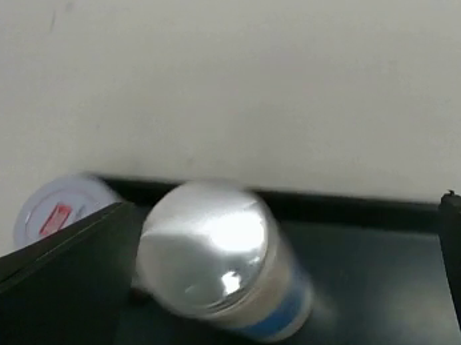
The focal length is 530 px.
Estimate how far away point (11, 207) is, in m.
0.42
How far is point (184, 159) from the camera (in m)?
0.41
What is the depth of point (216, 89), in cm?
43.9
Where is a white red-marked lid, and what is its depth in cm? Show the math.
Pixel: (67, 199)
Endpoints: (15, 226), (101, 182)
Size in the image = √((101 - 15)² + (226 - 182)²) = 97 px
True size ≈ 5.5 cm
Distance from the camera = focal length · true size / size in the image = 530 · 5.5 / 97 = 30.1 cm
